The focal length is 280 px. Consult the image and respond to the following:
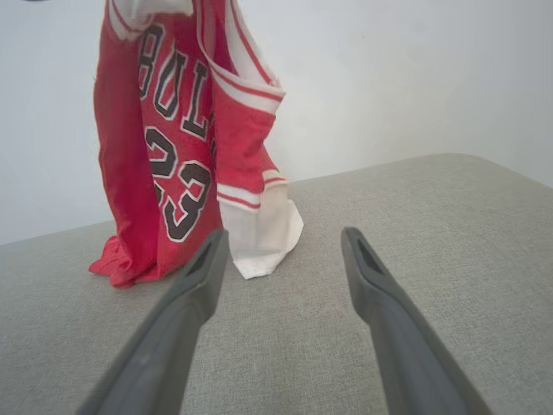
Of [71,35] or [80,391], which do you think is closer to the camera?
[80,391]

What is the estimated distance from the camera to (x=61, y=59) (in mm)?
593

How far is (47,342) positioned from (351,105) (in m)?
0.649

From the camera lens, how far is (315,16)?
1.834 feet

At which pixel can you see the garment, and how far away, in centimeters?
(167, 144), 23.7 centimeters

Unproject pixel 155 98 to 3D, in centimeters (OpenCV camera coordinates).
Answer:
(-9.2, -8.3, 21.9)

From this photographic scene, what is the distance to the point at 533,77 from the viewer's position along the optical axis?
1.997 feet

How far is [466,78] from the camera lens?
61.3cm

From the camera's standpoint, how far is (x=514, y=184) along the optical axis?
1.156ft

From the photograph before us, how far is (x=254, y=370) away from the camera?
206mm

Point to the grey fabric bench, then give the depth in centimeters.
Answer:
[444,231], 28.8 centimeters

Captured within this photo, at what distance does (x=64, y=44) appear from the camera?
580 mm

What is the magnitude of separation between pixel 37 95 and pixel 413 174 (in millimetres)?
786

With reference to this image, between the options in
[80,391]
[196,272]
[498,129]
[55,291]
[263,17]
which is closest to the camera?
[196,272]

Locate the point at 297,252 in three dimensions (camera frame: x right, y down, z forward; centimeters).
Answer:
(2.3, 4.8, 30.3)

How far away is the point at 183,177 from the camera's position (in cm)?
25.1

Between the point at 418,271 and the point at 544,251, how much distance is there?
0.389 ft

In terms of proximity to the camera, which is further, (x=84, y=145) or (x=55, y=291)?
(x=84, y=145)

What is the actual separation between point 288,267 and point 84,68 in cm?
62.9
